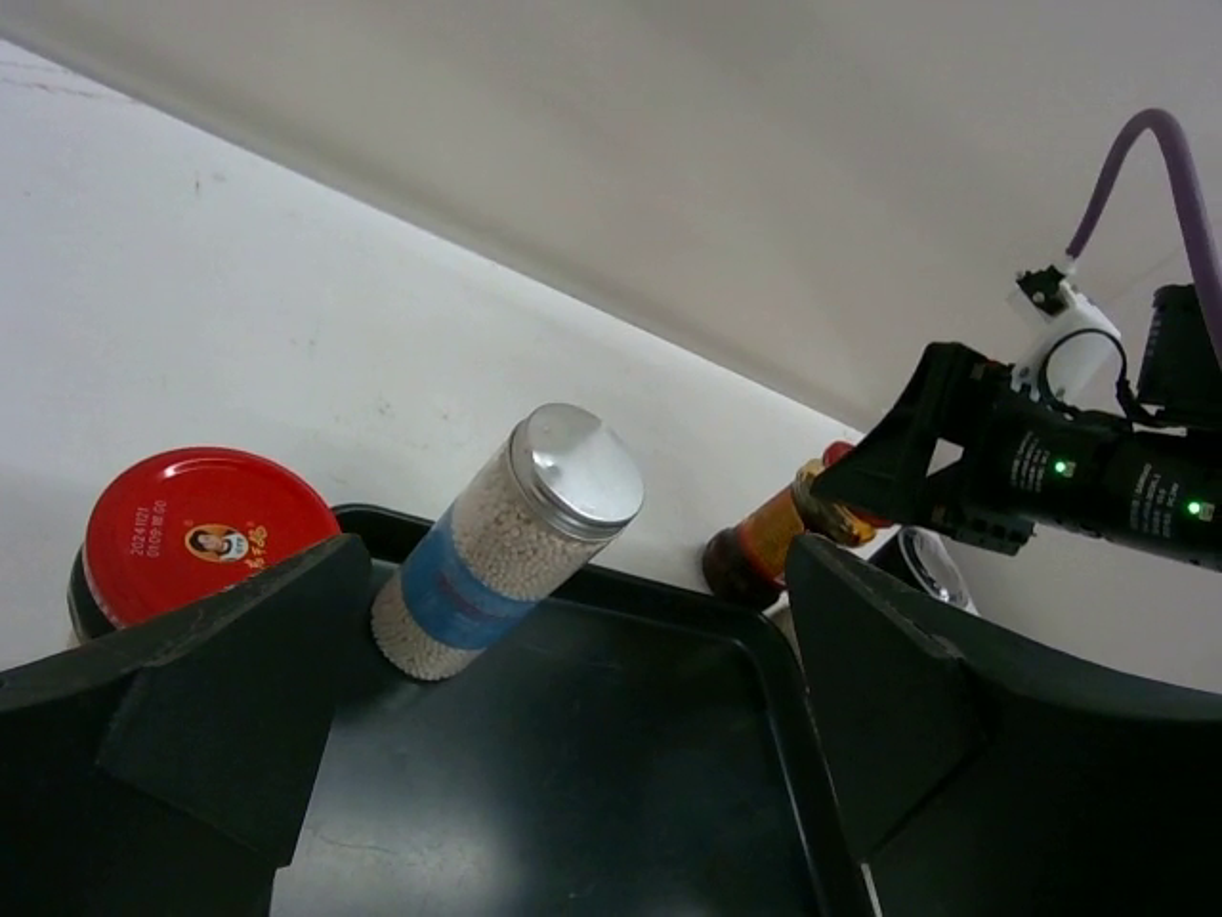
Input: Work out how far the black tray is from the camera's viewpoint. Use centimetres.
Output: 40.5
Input: Work out how far the blue-labelled jar at column 558, row 491 is from the camera's viewpoint. Use centimetres.
Output: 27.4
Input: Work out how far the red-lidded jar at column 193, row 520 is from the camera's viewpoint. Use centimetres.
Output: 20.0
Input: With the gripper opened to 10 cm, will the blue-labelled jar at column 558, row 491 fit between the fingers?
Output: yes
